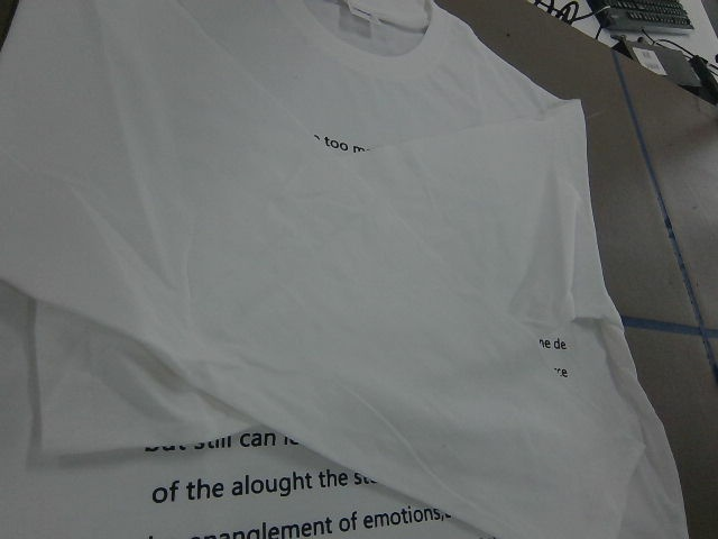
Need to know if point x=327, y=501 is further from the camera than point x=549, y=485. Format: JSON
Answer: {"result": false}
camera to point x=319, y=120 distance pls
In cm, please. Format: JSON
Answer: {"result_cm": 37.9}
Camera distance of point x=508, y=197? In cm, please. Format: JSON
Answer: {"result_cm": 45.9}
